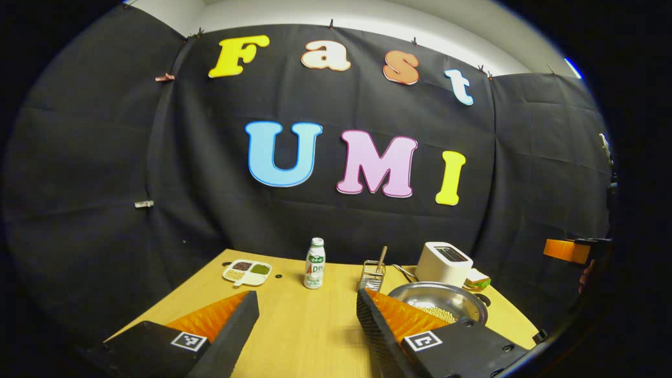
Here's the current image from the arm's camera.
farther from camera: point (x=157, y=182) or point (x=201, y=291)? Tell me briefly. Probably point (x=157, y=182).
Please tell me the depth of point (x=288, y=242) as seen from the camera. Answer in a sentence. The camera is 895 mm from point (x=288, y=242).
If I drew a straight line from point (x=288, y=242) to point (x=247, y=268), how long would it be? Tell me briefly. Just about 255 mm.
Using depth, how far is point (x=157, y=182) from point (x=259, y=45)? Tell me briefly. Just about 953 mm.
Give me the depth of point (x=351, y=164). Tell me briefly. Depth: 908 mm.
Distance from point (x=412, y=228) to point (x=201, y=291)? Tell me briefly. approx 951 mm
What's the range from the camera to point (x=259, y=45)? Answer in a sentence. I'd estimate 794 mm.
